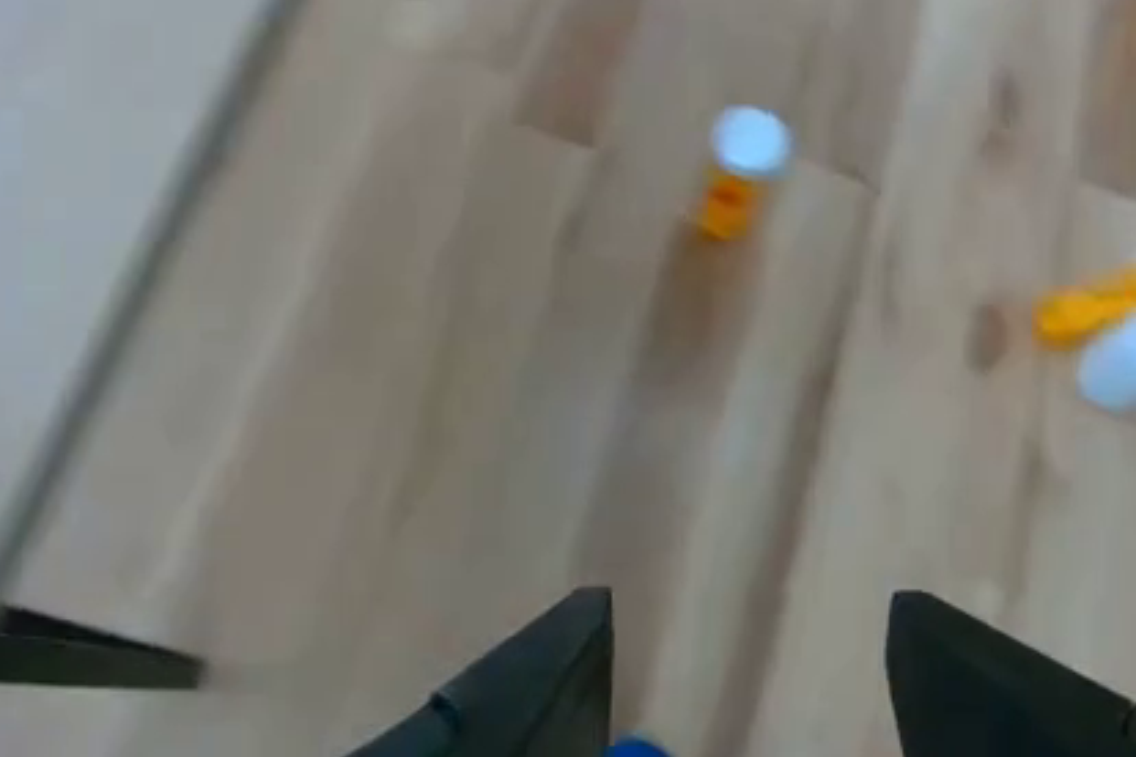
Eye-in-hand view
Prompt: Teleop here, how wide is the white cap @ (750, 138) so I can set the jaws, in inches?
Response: 1.2 in

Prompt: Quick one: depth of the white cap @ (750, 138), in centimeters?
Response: 33.5 cm

